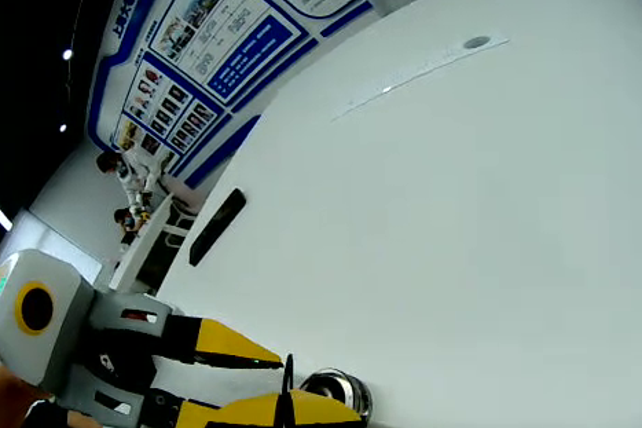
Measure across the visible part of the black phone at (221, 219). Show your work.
Actual span ≈ 15.3 cm
Edges: (190, 261), (242, 192)
Span in the image = √((242 − 190)² + (261 − 192)²) = 86 px
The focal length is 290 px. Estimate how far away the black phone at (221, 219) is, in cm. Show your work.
Depth = focal length × actual span ÷ span in the image = 290 × 15.3 ÷ 86 = 51.6 cm
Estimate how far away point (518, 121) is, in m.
0.15
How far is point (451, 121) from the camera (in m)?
0.20
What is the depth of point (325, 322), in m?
0.20
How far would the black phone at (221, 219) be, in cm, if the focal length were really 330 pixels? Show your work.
Depth = focal length × actual span ÷ span in the image = 330 × 15.3 ÷ 86 = 58.7 cm
